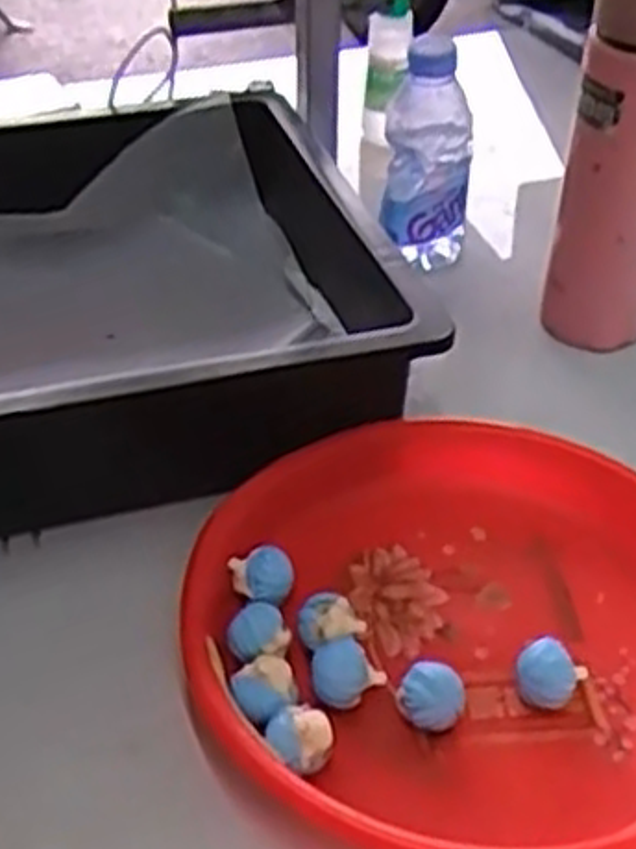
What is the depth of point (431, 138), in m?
0.748
